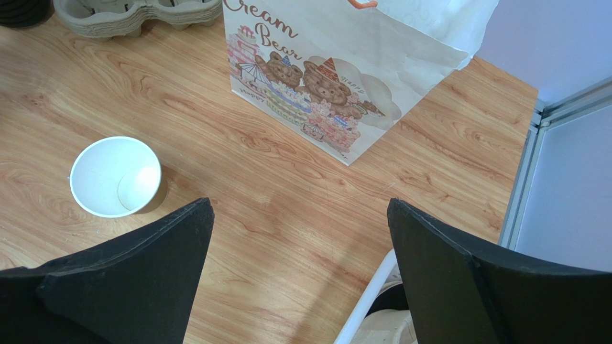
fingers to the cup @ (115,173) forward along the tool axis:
0.148 metres
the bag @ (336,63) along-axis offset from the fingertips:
0.171 metres
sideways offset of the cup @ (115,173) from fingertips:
0.222 metres left
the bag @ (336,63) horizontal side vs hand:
right
